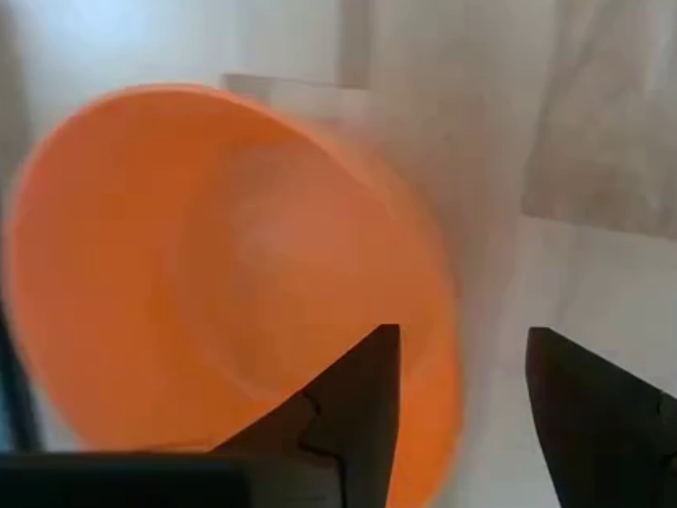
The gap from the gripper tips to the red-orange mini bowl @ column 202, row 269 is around 10.0cm.
